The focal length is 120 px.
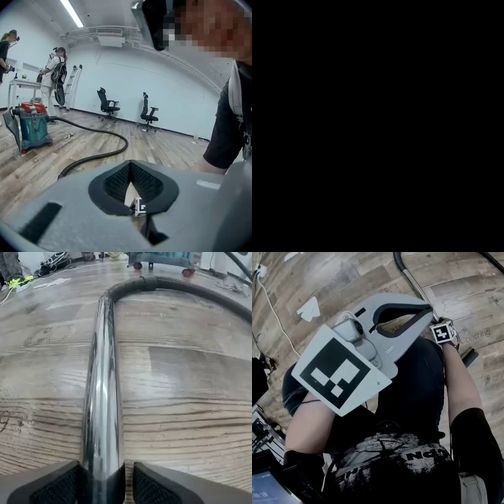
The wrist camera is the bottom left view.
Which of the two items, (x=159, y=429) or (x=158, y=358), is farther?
(x=158, y=358)

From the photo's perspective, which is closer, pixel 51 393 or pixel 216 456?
pixel 216 456

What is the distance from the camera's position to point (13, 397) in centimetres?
12.9

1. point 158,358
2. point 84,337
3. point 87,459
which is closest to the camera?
point 87,459

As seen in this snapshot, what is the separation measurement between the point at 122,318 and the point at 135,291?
195 mm

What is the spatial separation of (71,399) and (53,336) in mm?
155

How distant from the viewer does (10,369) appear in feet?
0.537

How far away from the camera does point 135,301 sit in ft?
1.012

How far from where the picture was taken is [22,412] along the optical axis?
11.6cm

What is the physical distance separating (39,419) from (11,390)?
7.9cm

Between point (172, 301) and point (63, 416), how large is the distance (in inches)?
14.81

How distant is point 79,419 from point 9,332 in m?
0.349

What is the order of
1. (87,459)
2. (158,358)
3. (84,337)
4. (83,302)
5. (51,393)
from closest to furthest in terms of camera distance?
(87,459), (51,393), (158,358), (84,337), (83,302)

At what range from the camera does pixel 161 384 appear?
145 millimetres

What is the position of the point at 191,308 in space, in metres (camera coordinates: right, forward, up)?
(0.170, 0.304, 0.183)

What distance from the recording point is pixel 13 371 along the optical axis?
15.9 cm

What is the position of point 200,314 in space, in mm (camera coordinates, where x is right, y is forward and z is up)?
(183, 286, 161)

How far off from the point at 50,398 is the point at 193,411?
16.3 centimetres

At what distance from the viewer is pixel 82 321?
24.3 cm

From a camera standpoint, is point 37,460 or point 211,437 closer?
point 37,460

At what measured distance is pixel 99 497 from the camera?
63 millimetres

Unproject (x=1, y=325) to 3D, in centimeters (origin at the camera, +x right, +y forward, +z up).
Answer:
(-41.7, 30.6, 21.0)

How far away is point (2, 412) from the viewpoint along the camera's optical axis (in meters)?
0.113
